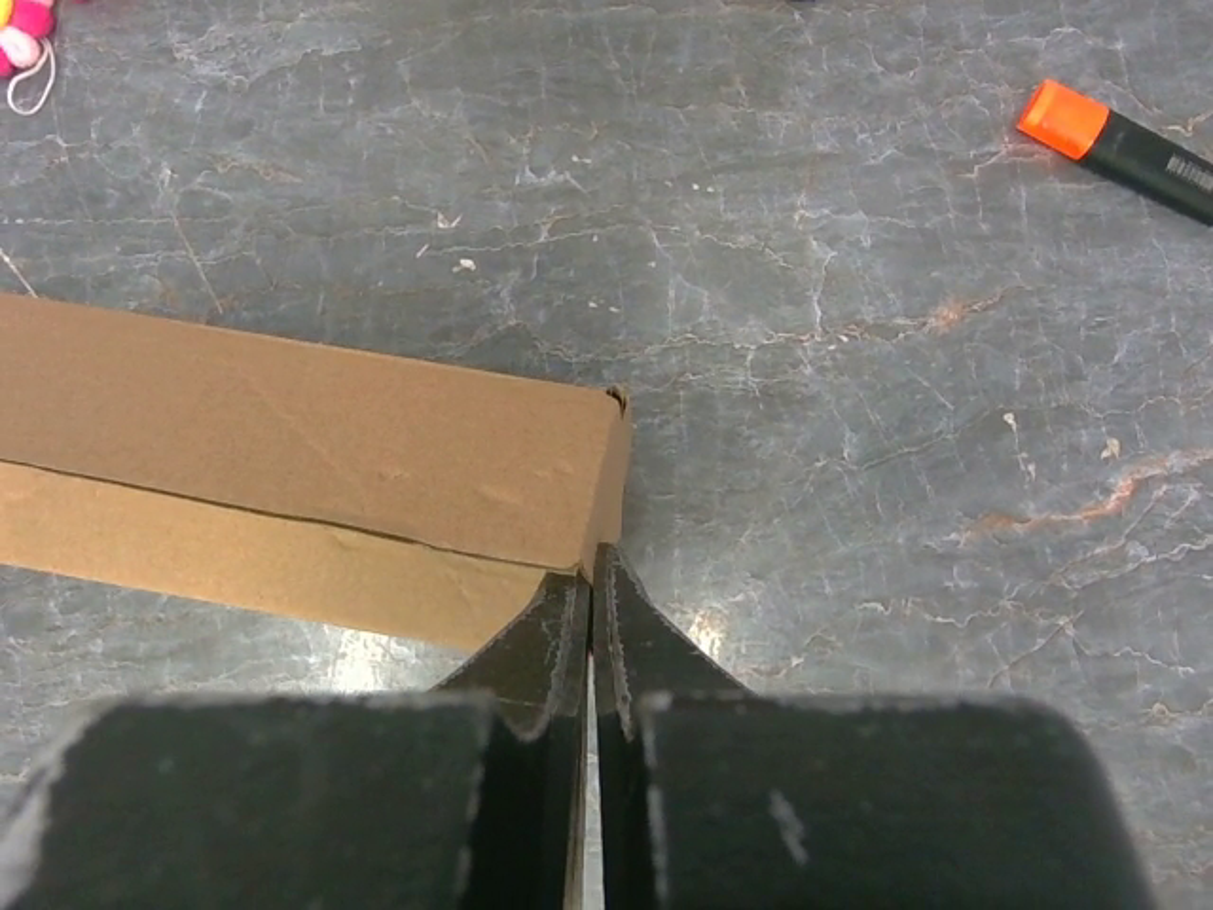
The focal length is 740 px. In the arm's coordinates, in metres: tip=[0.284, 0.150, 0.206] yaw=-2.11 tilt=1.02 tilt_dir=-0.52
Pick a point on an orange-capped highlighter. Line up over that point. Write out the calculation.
Orange-capped highlighter: at (1081, 127)
Spot straight below the gripper: (615, 565)
Offset right in the picture ≈ 0.220 m
Offset up in the picture ≈ 0.198 m
Picture right, in the arm's axes = (cos(yaw), sin(yaw)) = (cos(-2.11), sin(-2.11)) = (-0.513, -0.858)
Picture up, in the arm's axes = (-sin(yaw), cos(yaw)) = (0.858, -0.513)
Move = offset right · picture right + offset up · picture up = 0.220 · (-0.513, -0.858) + 0.198 · (0.858, -0.513) = (0.057, -0.290) m
Target = tip + move = (0.284, 0.150) + (0.057, -0.290) = (0.341, -0.140) m
Distance to move = √(0.057² + (-0.290)²) = 0.296 m
Lined up already (within 0.02 m)? 0.296 ≥ 0.02, so no
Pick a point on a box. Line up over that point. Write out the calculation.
Box: at (275, 474)
Spot straight below the gripper: (615, 565)
Offset right in the picture ≈ -0.061 m
Offset up in the picture ≈ 0.017 m
Picture right, in the arm's axes = (cos(yaw), sin(yaw)) = (cos(-2.11), sin(-2.11)) = (-0.513, -0.858)
Picture up, in the arm's axes = (-sin(yaw), cos(yaw)) = (0.858, -0.513)
Move = offset right · picture right + offset up · picture up = -0.061 · (-0.513, -0.858) + 0.017 · (0.858, -0.513) = (0.046, 0.044) m
Target = tip + move = (0.284, 0.150) + (0.046, 0.044) = (0.330, 0.194) m
Distance to move = √(0.046² + 0.044²) = 0.064 m
Lined up already (within 0.02 m)? 0.064 ≥ 0.02, so no
